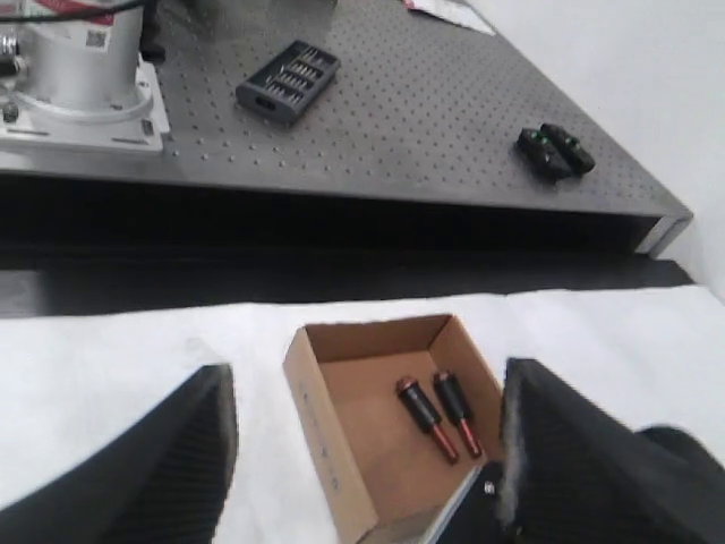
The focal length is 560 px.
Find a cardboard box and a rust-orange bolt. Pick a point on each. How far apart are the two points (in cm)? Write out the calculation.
Cardboard box: pixel (386, 476), depth ≈ 40.9 cm
Rust-orange bolt: pixel (414, 397), depth ≈ 45.1 cm
Difference across the image ≈ 5.2 cm
Depth difference = 45.1 − 40.9 = 4.2 cm
Distance = √(difference across the image² + depth difference²) = √(5.2² + 4.2²) = 6.7 cm
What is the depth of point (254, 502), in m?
0.363
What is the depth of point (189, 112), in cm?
54.4
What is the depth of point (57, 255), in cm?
45.3
